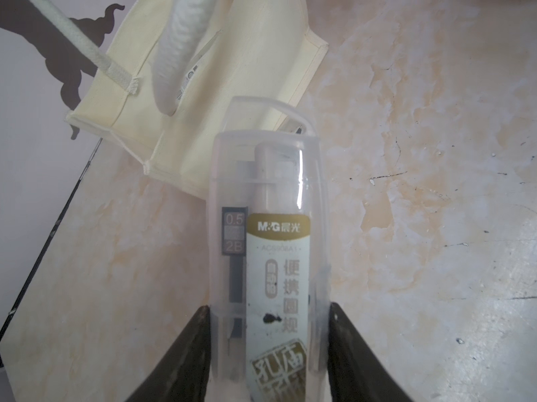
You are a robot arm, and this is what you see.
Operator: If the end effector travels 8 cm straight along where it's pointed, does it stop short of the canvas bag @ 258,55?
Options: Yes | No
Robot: Yes
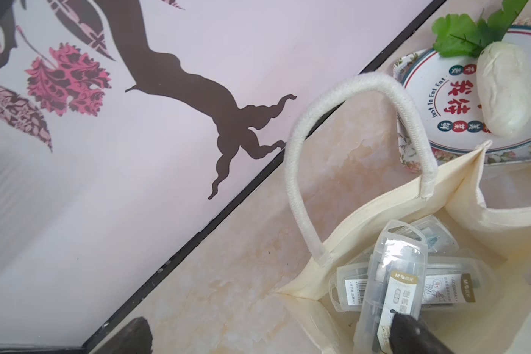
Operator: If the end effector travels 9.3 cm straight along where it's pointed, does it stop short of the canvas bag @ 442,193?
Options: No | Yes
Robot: Yes
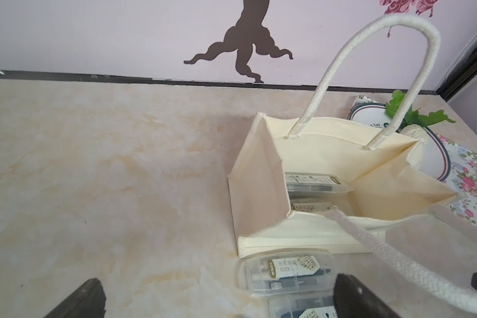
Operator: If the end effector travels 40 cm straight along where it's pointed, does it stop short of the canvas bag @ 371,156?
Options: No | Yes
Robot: No
